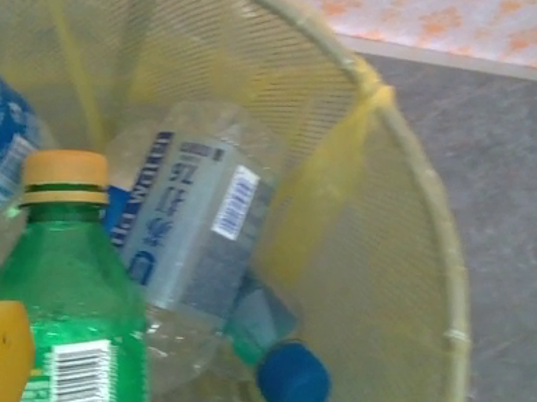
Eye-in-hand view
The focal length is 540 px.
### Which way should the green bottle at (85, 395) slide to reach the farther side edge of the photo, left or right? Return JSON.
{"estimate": "right"}

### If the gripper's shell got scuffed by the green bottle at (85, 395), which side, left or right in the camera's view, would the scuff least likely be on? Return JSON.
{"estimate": "right"}

